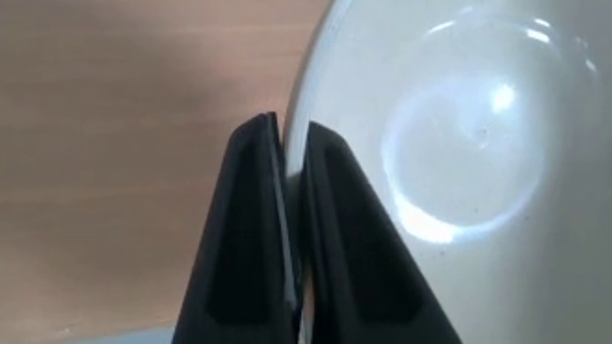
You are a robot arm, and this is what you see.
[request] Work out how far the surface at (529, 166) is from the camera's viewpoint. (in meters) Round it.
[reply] Maybe 0.18m.
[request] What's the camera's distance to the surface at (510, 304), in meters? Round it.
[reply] Approximately 0.18m.
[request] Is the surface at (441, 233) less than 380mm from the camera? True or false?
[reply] True
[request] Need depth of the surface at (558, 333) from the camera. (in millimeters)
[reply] The camera is 177mm from the surface at (558, 333).
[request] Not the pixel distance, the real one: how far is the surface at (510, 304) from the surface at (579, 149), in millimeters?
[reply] About 49mm, straight-line.
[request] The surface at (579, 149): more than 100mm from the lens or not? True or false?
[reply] True
